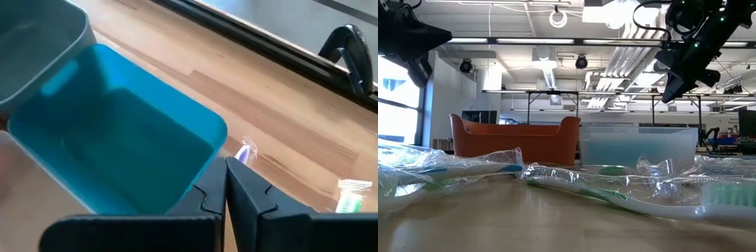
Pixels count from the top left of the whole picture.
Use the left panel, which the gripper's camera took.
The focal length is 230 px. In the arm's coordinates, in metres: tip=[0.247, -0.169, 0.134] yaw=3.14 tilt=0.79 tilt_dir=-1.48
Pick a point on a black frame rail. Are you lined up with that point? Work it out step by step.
Black frame rail: pixel (272, 42)
Where the gripper would land if it went straight down: (230, 200)
Gap right in the picture ≈ 0.066 m
Gap up in the picture ≈ 0.205 m
Picture right, in the arm's axes = (cos(yaw), sin(yaw)) = (cos(3.14), sin(3.14)) = (-1.000, 0.002)
Picture up, in the arm's axes = (-sin(yaw), cos(yaw)) = (-0.002, -1.000)
Move = gap right · picture right + gap up · picture up = 0.066 · (-1.000, 0.002) + 0.205 · (-0.002, -1.000) = (-0.066, -0.205) m
Goal = tip + move = (0.247, -0.169) + (-0.066, -0.205) = (0.181, -0.374) m
Distance to move = √((-0.066)² + (-0.205)²) = 0.215 m
Lined up (within 0.02 m)? 0.215 ≥ 0.02, so no
